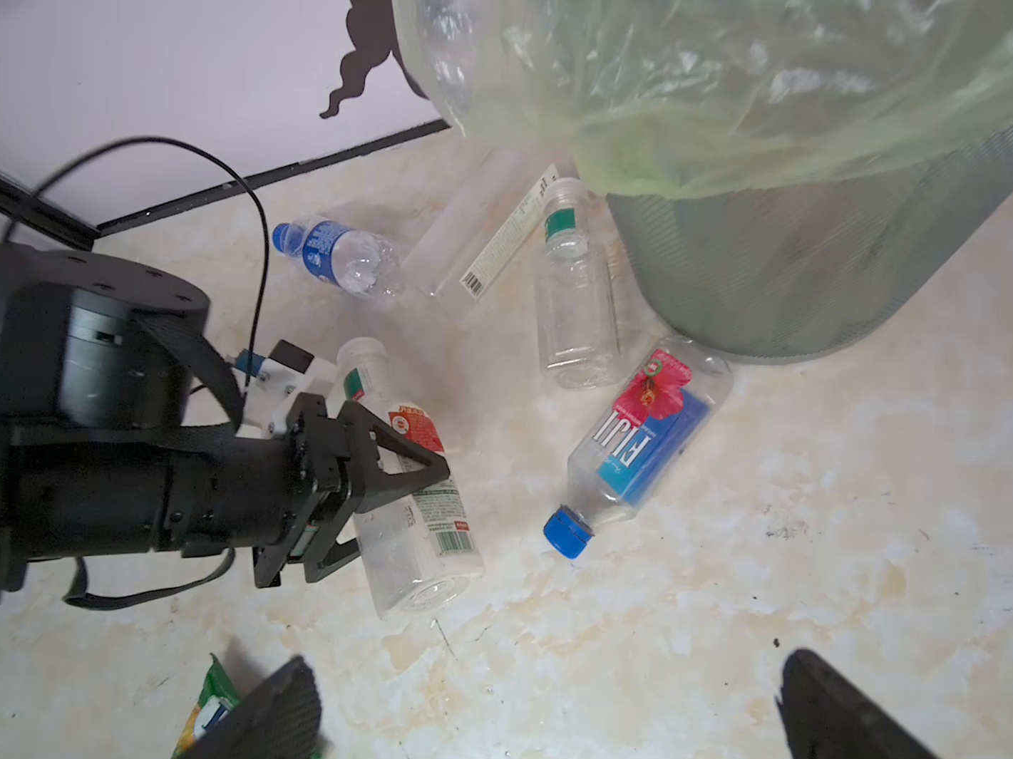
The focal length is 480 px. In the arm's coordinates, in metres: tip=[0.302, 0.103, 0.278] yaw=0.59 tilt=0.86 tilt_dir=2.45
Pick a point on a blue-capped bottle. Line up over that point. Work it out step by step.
Blue-capped bottle: pixel (346, 256)
Spot straight below the gripper: (663, 616)
Offset right in the picture ≈ -0.256 m
Offset up in the picture ≈ 0.290 m
Picture right, in the arm's axes = (cos(yaw), sin(yaw)) = (cos(0.59), sin(0.59)) = (0.831, 0.556)
Picture up, in the arm's axes = (-sin(yaw), cos(yaw)) = (-0.556, 0.831)
Move = offset right × picture right + offset up × picture up = -0.256 × (0.831, 0.556) + 0.290 × (-0.556, 0.831) = (-0.374, 0.099) m
New position = tip + move = (0.302, 0.103) + (-0.374, 0.099) = (-0.072, 0.202) m
Length of the move = √((-0.374)² + 0.099²) = 0.387 m
Lined up to begin with (within 0.02 m)? 0.387 ≥ 0.02, so no
